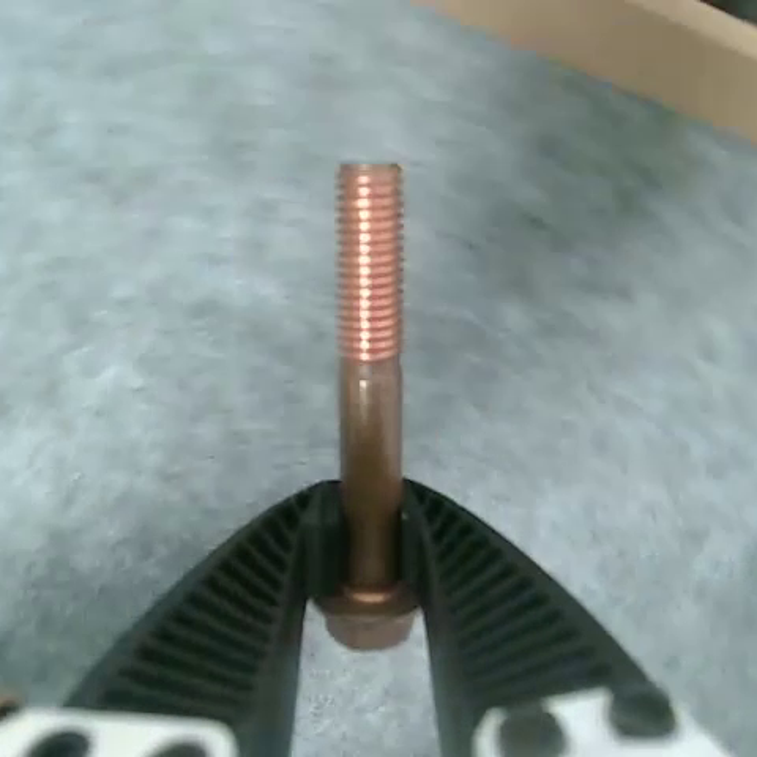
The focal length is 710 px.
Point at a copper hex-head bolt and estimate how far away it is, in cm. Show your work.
Pixel: (363, 615)
Opposite edges: (368, 164), (368, 647)
Span in pixels = 647 − 164 = 483 px
True span ≈ 8.0 cm
Distance = focal length × true span ÷ span in pixels = 710 × 8.0 ÷ 483 = 11.8 cm
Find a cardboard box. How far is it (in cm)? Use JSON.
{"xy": [713, 67], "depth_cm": 18.4}
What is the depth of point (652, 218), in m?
0.247
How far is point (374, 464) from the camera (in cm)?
11.9
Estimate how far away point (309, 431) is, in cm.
24.3
